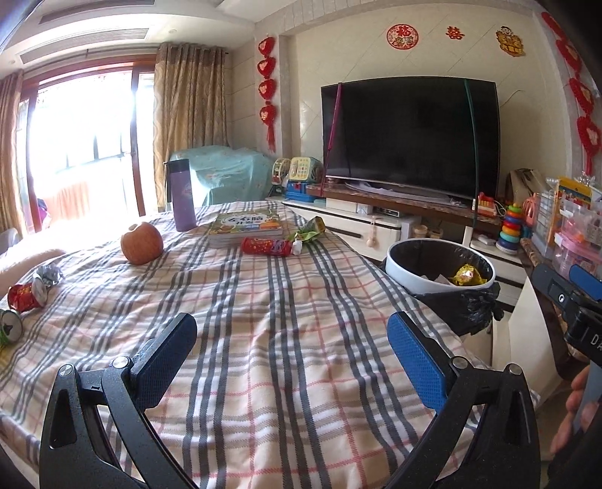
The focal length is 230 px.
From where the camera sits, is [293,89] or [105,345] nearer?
[105,345]

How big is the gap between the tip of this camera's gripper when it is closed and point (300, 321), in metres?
0.138

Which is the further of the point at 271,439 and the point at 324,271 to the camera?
the point at 324,271

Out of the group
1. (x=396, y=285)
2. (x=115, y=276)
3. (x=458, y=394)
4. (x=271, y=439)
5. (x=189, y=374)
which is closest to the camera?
(x=458, y=394)

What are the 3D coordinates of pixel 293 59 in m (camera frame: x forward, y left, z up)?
(1.679, -0.038, 1.794)

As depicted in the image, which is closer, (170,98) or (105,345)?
(105,345)

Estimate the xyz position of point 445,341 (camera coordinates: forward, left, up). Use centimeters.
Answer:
(19.7, -17.1, -10.3)

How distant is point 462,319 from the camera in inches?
9.20

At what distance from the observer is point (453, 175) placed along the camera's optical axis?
39.89 inches

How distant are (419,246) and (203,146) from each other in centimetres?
267.0

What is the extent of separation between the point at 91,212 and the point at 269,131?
2.988 m

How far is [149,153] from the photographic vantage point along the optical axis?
2054 millimetres

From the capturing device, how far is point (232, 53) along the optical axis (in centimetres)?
218.1

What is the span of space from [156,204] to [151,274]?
2.356 meters

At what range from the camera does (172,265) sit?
390 mm

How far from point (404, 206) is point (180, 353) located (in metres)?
1.277

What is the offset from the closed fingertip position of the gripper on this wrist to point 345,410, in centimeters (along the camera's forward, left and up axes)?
(1.2, -4.3, -9.0)

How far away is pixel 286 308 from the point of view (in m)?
0.281

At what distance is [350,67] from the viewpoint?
1.366 metres

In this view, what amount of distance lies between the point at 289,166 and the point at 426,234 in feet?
4.015

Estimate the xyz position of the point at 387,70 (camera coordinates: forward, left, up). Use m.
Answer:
(1.192, -0.698, 1.261)

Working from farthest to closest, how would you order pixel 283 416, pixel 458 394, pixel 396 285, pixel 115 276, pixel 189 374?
pixel 115 276
pixel 396 285
pixel 189 374
pixel 283 416
pixel 458 394

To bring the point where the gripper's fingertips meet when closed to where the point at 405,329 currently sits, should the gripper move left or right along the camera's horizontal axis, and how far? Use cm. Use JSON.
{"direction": "right", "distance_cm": 5.1}

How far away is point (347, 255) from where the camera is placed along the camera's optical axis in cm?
39.8

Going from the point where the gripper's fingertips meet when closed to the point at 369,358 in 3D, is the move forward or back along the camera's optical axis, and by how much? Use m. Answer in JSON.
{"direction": "forward", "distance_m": 0.070}

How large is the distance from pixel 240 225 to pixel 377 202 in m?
0.979

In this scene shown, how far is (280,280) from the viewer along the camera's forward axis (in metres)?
0.339
